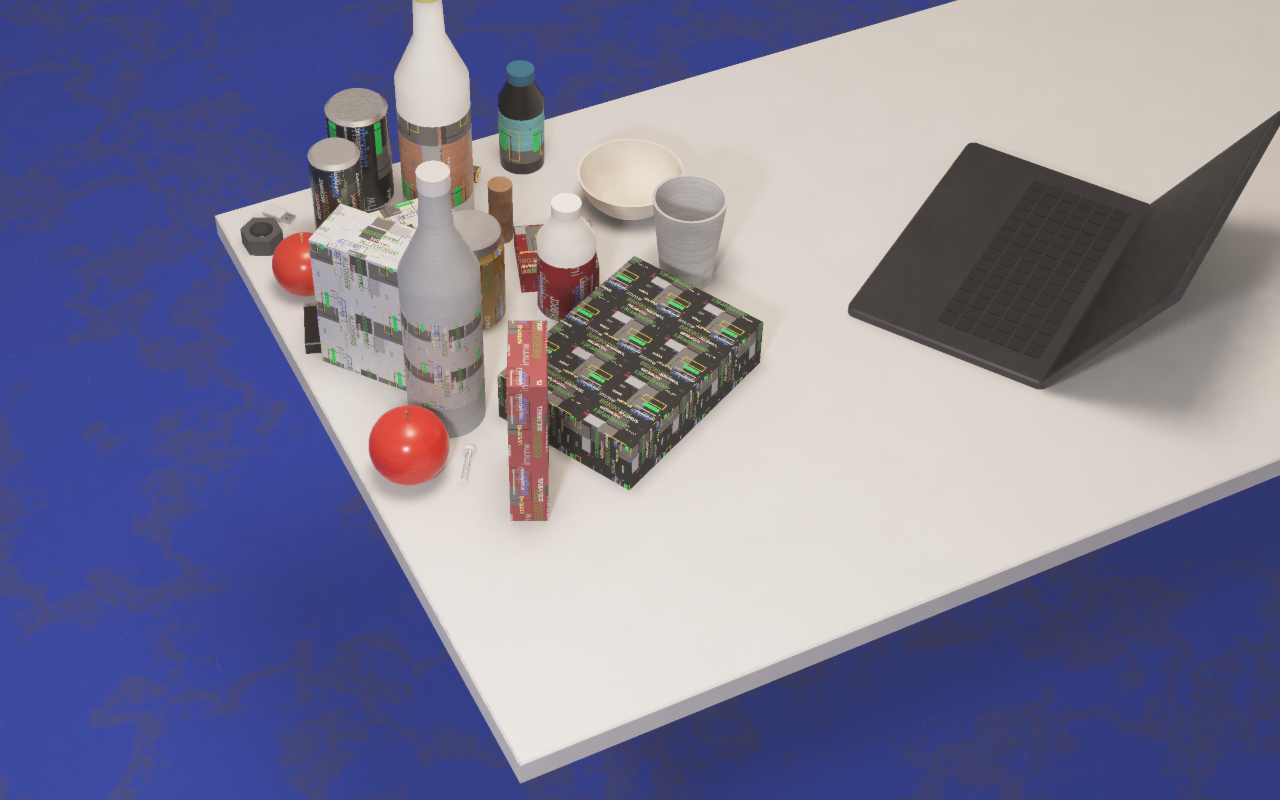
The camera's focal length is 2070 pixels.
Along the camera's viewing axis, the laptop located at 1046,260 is 2.19 m out.
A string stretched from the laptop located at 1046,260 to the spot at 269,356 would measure 1.37 m.
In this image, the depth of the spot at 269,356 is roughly 3.14 m.
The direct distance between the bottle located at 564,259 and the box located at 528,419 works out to 0.26 m.
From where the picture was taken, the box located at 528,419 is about 1.84 m away.
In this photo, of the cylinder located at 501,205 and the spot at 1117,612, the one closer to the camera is the cylinder located at 501,205.
